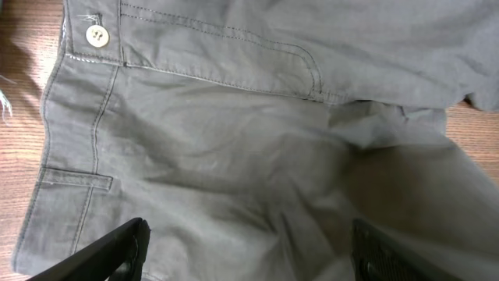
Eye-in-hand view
Suppose the pale button near <97, 35> and a cup placed at the exact middle of the image trade positions. Which way does the pale button near <97, 35> travel, right or left?
right
Measured horizontally, which side edge of the photo is a longer distance from the pale button near <97, 35>: left or right?
right
